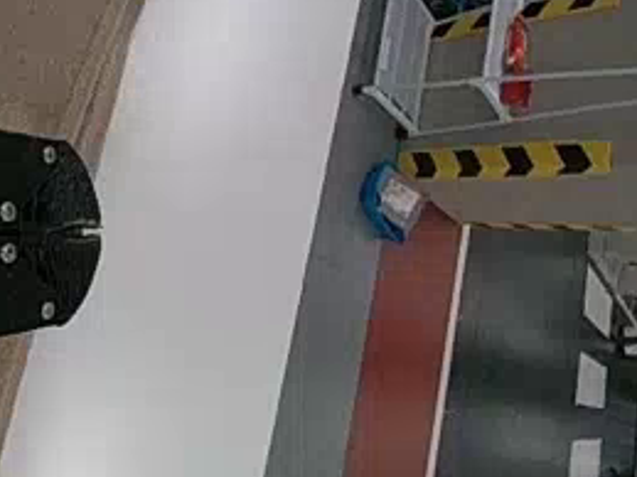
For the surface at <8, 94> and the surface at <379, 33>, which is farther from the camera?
the surface at <379, 33>

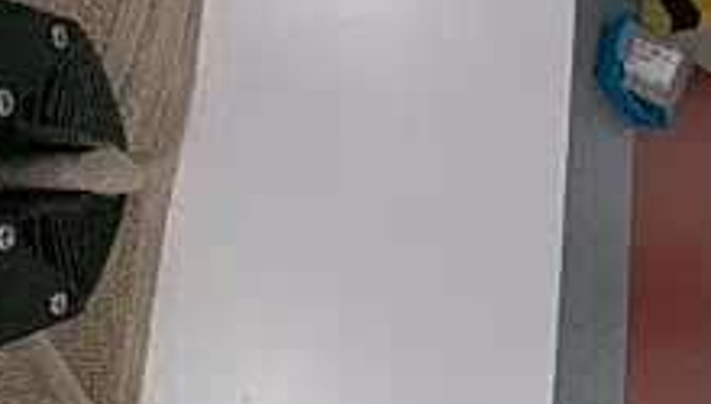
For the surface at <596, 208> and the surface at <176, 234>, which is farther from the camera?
the surface at <596, 208>

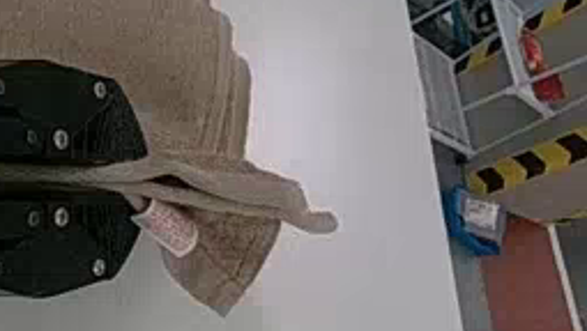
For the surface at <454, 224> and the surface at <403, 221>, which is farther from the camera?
the surface at <454, 224>

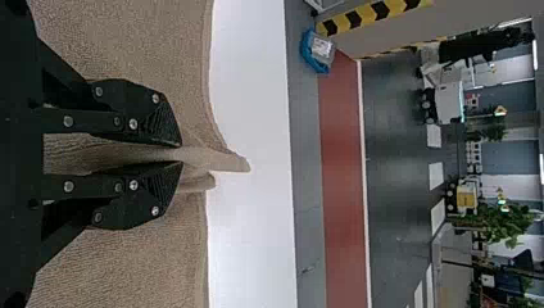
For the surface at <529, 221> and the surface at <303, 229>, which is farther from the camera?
the surface at <529, 221>

